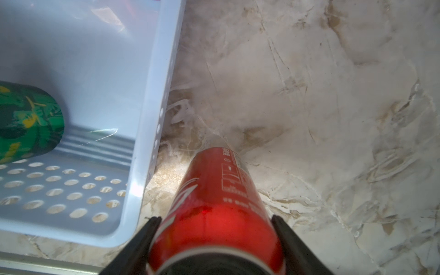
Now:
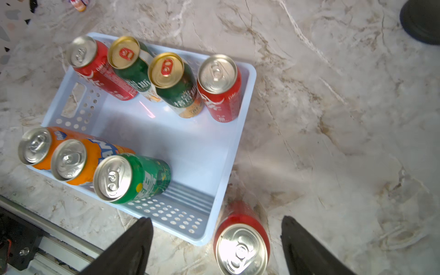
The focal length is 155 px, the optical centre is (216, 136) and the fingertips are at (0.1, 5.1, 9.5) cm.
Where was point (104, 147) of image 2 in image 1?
out of view
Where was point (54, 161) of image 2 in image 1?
out of view
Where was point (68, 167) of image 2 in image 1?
out of view
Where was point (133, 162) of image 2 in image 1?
out of view
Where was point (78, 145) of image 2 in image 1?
out of view
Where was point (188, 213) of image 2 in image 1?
[109, 177]
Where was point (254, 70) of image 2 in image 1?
out of view
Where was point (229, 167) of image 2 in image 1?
[158, 82]
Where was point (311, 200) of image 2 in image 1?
[299, 134]
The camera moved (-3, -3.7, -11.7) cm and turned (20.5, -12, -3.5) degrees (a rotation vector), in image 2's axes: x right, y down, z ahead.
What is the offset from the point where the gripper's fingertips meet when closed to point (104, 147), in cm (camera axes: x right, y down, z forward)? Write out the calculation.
Match in image 1: out of view, so can't triangulate
Estimated depth ~ 23.9 cm
Right of the camera ~ -17.4 cm
Down from the camera ~ 1.6 cm
From the fingertips = (right, down, depth) - fingertips = (-17.4, 1.6, 23.9) - (0.1, 5.1, 9.5) = (-17.5, -3.5, 14.4) cm
Between the fingers? no
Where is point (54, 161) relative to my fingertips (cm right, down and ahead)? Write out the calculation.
Match in image 1: out of view, so can't triangulate
Estimated depth ~ 21.5 cm
Right of the camera ~ -22.7 cm
Down from the camera ~ 3.3 cm
From the fingertips = (right, down, depth) - fingertips = (-22.7, 3.3, 21.5) - (0.1, 5.1, 9.5) = (-22.8, -1.8, 12.0) cm
Between the fingers? no
